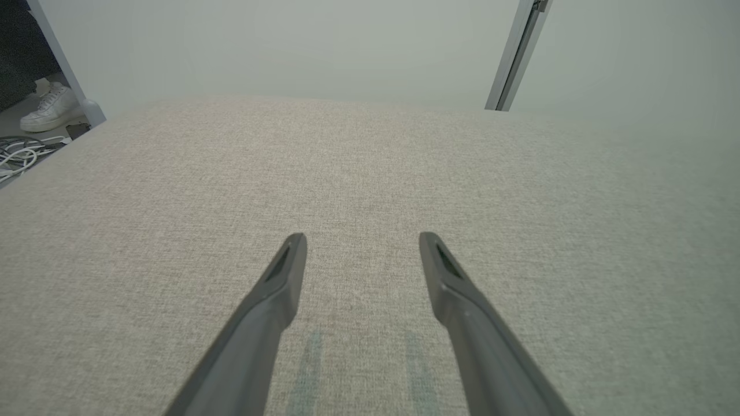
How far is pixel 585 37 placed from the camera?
22.62 inches

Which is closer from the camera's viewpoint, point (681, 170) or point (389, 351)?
point (389, 351)

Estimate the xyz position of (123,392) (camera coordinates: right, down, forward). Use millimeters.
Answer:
(-111, 78, 121)

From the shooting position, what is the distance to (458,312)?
73mm

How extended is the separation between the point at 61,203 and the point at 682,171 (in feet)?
1.90

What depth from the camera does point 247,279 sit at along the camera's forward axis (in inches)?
6.32

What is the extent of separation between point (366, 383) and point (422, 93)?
65.5 cm

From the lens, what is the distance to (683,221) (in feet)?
0.71

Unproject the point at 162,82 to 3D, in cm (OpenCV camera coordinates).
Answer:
(-47.9, -32.1, 63.5)

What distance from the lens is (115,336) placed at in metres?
0.14

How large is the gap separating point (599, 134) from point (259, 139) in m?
0.41

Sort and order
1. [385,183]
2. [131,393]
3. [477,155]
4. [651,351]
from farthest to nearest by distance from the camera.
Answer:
[477,155]
[385,183]
[651,351]
[131,393]

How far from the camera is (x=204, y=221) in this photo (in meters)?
0.19

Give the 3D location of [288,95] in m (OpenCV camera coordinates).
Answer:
(-0.186, -0.291, 0.649)

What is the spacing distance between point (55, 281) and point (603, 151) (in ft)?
1.57

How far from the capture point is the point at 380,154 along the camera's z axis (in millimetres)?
262

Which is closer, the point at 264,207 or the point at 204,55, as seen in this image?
the point at 264,207

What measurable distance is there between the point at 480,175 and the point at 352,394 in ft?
0.64

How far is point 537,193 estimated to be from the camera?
0.751 feet

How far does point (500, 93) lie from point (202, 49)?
678 mm

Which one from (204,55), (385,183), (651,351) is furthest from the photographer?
(204,55)

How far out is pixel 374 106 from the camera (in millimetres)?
365

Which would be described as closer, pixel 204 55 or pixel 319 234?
pixel 319 234
